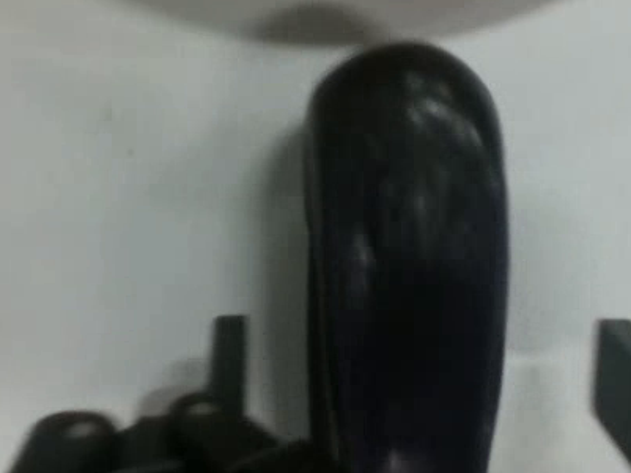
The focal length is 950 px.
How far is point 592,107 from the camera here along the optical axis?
0.24m

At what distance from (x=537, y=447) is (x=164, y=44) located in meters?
0.13

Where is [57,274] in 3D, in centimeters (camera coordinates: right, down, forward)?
(-6.1, 0.9, 22.3)

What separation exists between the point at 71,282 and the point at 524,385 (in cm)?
11.1

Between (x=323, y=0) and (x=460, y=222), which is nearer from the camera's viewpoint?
(x=460, y=222)

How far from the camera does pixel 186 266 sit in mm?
226

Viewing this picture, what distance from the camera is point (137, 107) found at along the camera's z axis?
0.23 m

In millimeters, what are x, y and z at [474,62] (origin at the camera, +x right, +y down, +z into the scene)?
(39, -43, 235)

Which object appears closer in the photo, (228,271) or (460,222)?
(460,222)

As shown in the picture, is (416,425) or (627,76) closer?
(416,425)

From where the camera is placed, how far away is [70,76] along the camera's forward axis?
0.22 metres

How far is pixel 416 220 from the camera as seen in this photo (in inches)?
7.39

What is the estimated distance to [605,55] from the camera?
0.24m

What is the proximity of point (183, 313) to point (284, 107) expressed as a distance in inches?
2.17

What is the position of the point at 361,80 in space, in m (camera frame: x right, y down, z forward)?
(0.009, -0.032, 0.194)

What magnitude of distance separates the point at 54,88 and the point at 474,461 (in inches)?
4.98

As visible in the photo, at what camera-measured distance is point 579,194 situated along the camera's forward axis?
0.776 ft

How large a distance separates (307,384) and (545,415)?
58mm

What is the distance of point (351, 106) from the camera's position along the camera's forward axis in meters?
0.19

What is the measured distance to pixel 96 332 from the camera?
0.733 feet

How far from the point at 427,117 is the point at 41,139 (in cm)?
9.4
